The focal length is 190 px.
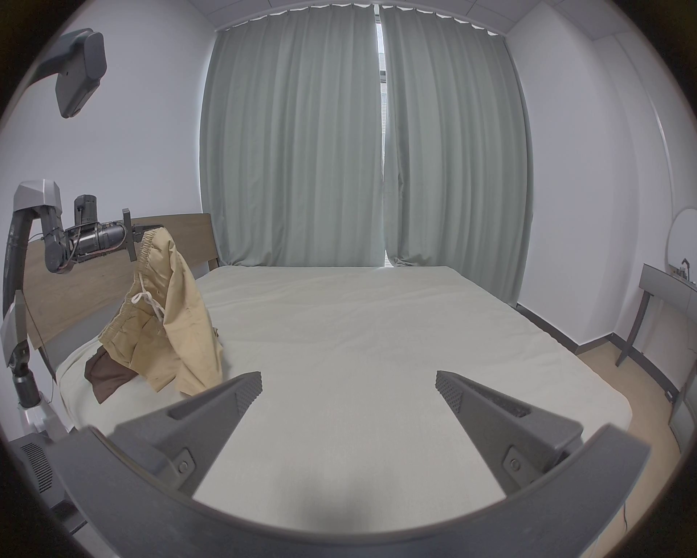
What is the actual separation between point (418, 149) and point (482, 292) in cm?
106.1

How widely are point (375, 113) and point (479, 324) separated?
1493 mm

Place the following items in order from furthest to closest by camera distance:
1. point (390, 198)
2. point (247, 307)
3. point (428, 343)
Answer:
1. point (390, 198)
2. point (247, 307)
3. point (428, 343)

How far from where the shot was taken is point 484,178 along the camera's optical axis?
45.84 inches

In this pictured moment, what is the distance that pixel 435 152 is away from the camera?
3.736ft

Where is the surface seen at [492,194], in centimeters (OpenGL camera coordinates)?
(114.6, 67.8, -119.6)

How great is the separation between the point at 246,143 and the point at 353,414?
1.77 meters

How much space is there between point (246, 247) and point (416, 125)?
5.311 feet

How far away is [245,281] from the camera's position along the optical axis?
1113mm

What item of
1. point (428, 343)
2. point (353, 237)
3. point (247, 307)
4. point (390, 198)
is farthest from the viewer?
point (353, 237)

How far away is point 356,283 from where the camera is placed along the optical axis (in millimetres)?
1089

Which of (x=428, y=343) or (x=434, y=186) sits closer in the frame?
(x=428, y=343)

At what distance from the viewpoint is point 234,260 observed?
4.814 ft

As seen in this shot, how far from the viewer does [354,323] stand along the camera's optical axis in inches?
26.45

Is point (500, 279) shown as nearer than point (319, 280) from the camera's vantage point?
No

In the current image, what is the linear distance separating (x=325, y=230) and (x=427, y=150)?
3.163 feet

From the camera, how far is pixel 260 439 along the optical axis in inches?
10.54

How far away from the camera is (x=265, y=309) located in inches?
30.46

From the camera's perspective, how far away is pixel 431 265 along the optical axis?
1465mm

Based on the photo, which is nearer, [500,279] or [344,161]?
[344,161]

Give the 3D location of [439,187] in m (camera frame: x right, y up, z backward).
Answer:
(0.671, 0.685, -1.232)

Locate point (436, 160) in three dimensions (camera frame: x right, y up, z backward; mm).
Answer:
(645, 867, -1160)

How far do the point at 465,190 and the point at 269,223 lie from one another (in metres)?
1.55
